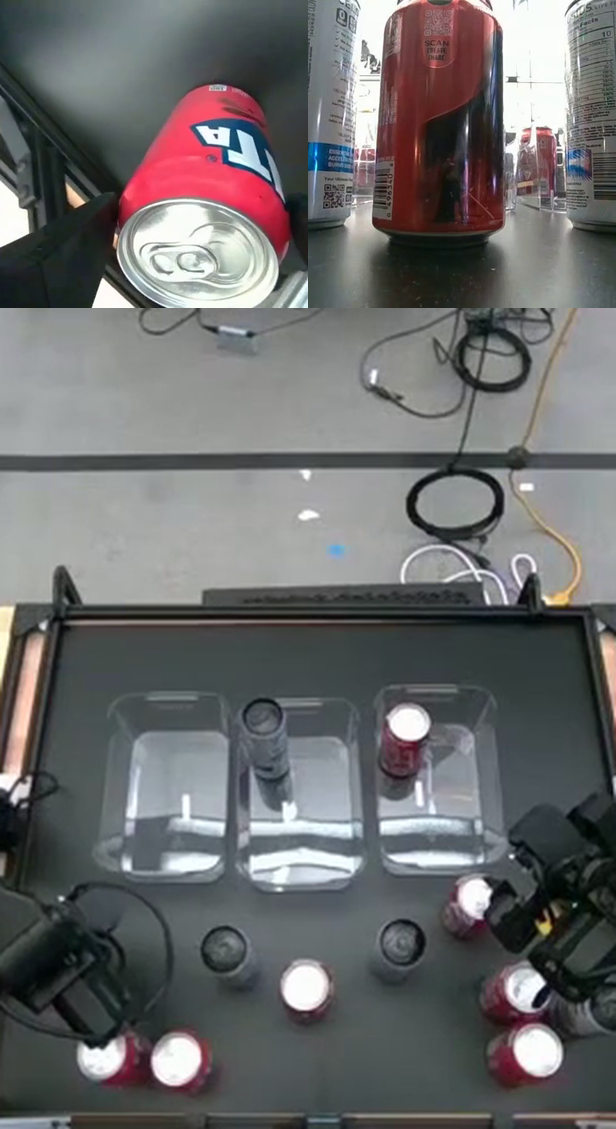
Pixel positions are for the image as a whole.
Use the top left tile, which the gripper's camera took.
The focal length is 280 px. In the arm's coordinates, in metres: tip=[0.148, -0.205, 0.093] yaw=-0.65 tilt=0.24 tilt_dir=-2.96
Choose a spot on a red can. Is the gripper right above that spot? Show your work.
Red can: pixel (208, 188)
Going straight down, the gripper lands at: (200, 204)
Offset right in the picture ≈ 0.003 m
Offset up in the picture ≈ 0.019 m
Picture right, in the arm's axes = (cos(yaw), sin(yaw)) = (cos(-0.65), sin(-0.65)) = (0.796, -0.605)
Picture up, in the arm's axes = (-sin(yaw), cos(yaw)) = (0.605, 0.796)
Move = offset right · picture right + offset up · picture up = 0.003 · (0.796, -0.605) + 0.019 · (0.605, 0.796) = (0.014, 0.013) m
New position = tip + move = (0.148, -0.205) + (0.014, 0.013) = (0.162, -0.192) m
Length of the move = √(0.014² + 0.013²) = 0.019 m
Lined up (within 0.02 m)? 0.019 < 0.02, so yes
